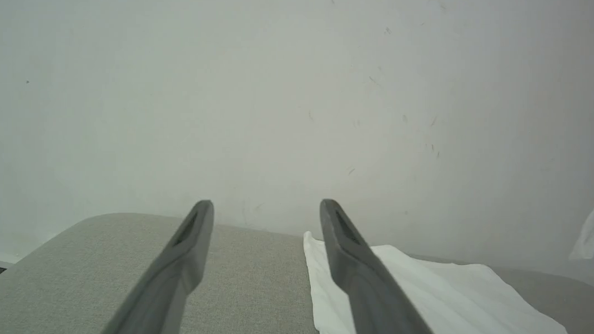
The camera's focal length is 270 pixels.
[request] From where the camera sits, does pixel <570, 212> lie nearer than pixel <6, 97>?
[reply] Nope.
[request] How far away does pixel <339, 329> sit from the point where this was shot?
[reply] About 0.297 metres.
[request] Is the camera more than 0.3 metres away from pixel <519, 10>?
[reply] Yep.
